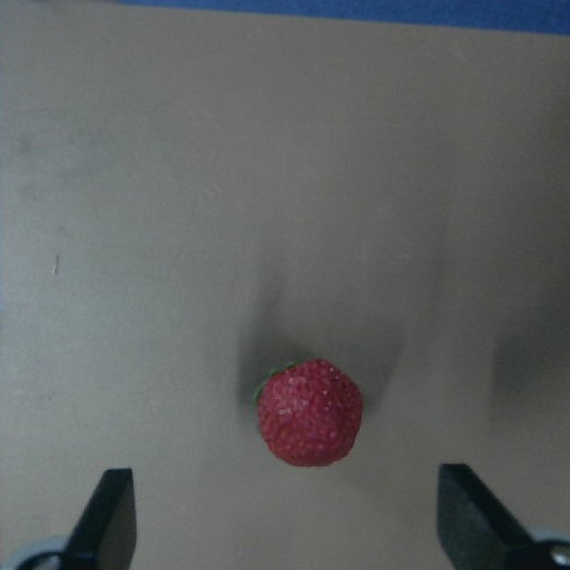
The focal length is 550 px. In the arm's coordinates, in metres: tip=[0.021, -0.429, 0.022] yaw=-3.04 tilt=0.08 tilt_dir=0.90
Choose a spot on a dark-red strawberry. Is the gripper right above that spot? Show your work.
Dark-red strawberry: pixel (309, 400)
Spot straight below the gripper: (283, 476)
Offset right in the picture ≈ 0.008 m
Offset up in the picture ≈ 0.025 m
Picture right, in the arm's axes = (cos(yaw), sin(yaw)) = (cos(-3.04), sin(-3.04)) = (-0.995, -0.101)
Picture up, in the arm's axes = (-sin(yaw), cos(yaw)) = (0.101, -0.995)
Move = offset right × picture right + offset up × picture up = 0.008 × (-0.995, -0.101) + 0.025 × (0.101, -0.995) = (-0.005, -0.026) m
New position = tip + move = (0.021, -0.429) + (-0.005, -0.026) = (0.016, -0.455) m
Distance to move = √((-0.005)² + (-0.026)²) = 0.026 m
Lined up (within 0.02 m)? 0.026 ≥ 0.02, so no
